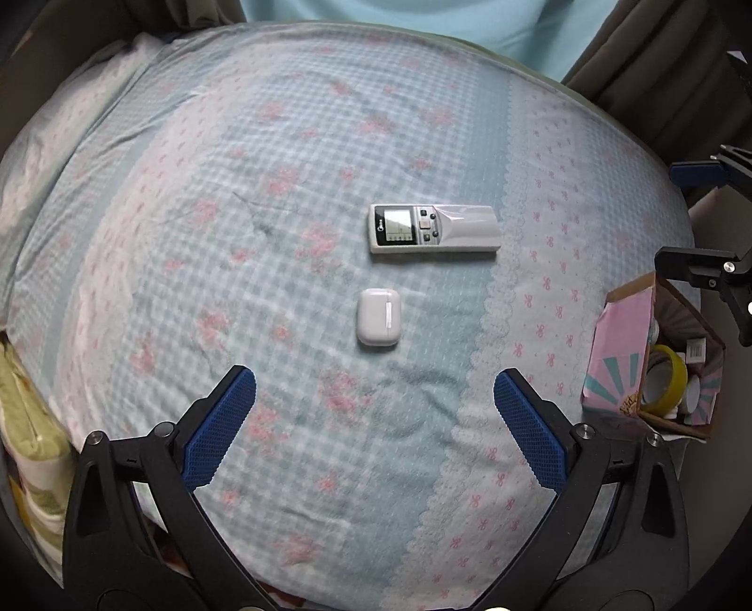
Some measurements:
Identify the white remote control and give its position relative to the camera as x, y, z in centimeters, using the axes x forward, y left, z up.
33.0, -6.9, 7.2
